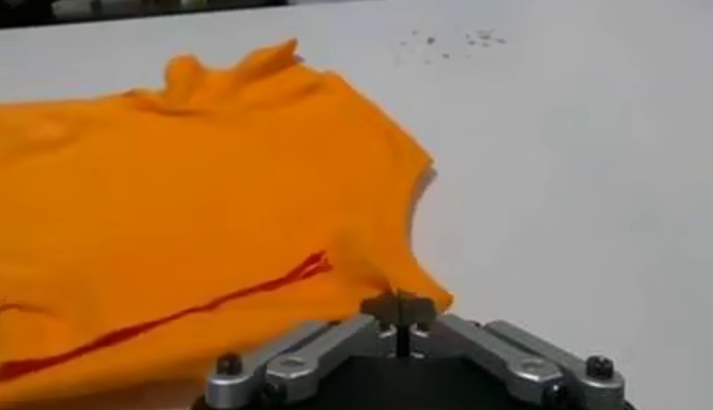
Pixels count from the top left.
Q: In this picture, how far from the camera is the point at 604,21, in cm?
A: In this image, the depth of the point at 604,21 is roughly 56.5 centimeters.
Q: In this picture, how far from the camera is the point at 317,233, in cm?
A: In this image, the depth of the point at 317,233 is roughly 33.3 centimeters.
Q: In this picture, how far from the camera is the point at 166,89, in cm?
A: In this image, the depth of the point at 166,89 is roughly 49.5 centimeters.
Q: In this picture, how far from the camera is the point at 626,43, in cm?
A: In this image, the depth of the point at 626,43 is roughly 51.9 centimeters.
